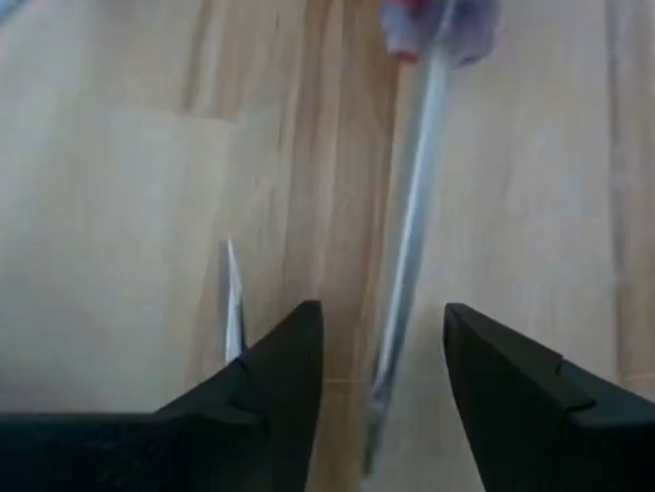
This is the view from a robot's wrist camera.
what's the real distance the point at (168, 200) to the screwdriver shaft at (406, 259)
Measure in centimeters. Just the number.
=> 6.4
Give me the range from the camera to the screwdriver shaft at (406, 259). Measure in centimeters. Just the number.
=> 11.9
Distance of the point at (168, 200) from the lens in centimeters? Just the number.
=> 11.7
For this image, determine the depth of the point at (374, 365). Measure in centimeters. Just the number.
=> 11.1
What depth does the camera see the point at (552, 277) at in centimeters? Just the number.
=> 12.2
